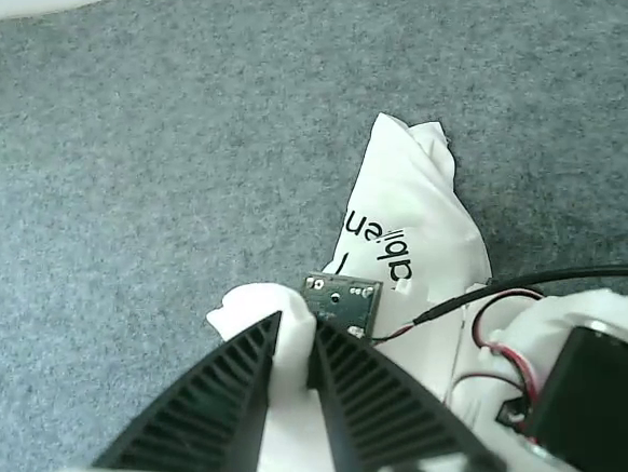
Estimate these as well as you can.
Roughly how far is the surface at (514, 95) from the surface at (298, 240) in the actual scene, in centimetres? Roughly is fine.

18 centimetres

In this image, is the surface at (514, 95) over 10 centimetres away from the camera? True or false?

True

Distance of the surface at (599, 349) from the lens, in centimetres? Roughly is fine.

13 centimetres

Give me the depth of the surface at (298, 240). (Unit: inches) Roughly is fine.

14 inches

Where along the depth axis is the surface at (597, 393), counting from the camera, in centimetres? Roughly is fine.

12 centimetres

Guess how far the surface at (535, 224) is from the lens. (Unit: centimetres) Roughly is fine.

31 centimetres

